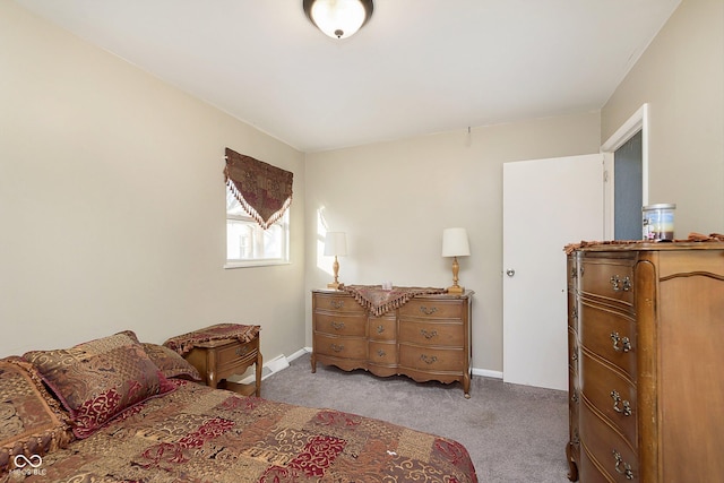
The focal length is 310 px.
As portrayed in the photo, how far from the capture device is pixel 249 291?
3195 millimetres

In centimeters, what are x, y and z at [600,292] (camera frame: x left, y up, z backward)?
(-101, -21, -133)

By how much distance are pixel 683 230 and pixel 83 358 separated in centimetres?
299

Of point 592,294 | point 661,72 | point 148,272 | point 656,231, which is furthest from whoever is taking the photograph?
point 148,272

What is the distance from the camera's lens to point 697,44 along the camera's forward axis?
149cm

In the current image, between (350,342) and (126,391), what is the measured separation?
211cm

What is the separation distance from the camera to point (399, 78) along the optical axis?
237 cm

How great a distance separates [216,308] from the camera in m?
2.82

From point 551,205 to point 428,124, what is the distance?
1.43 m

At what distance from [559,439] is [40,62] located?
3.93 m

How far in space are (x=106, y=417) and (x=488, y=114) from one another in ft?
11.4

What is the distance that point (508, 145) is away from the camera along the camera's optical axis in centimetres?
326

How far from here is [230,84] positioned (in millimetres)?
2457

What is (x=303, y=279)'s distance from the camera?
4.11 meters

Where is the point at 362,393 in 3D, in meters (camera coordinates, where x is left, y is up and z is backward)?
(-0.01, -1.40, -2.90)

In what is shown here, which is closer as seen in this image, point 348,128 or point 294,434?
point 294,434

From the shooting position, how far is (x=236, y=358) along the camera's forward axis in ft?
7.95

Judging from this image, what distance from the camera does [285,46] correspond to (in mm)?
1989

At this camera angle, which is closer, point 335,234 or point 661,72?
point 661,72

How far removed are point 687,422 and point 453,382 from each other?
2.27 m

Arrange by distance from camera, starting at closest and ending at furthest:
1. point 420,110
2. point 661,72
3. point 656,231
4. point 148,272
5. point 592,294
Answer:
point 656,231, point 592,294, point 661,72, point 148,272, point 420,110

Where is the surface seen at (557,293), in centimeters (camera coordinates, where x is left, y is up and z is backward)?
(-180, -48, -289)
